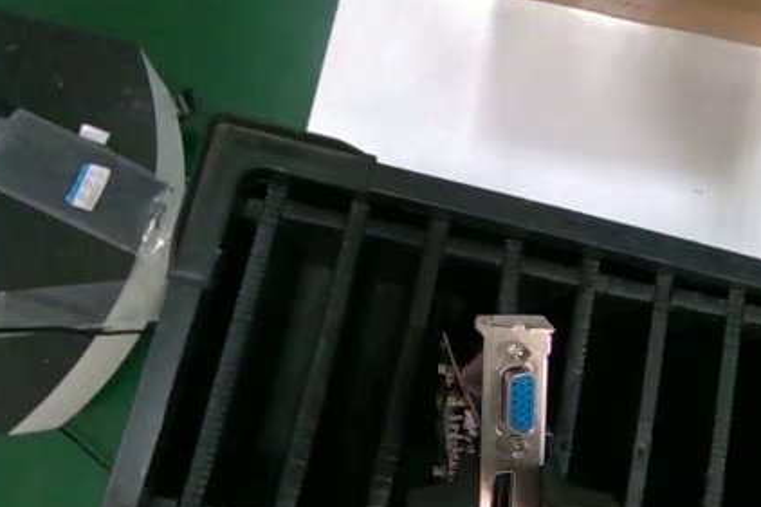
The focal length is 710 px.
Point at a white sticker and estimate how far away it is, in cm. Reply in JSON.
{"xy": [92, 177], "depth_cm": 88.0}
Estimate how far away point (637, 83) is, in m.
0.518
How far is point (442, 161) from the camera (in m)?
0.481
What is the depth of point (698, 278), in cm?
35.2
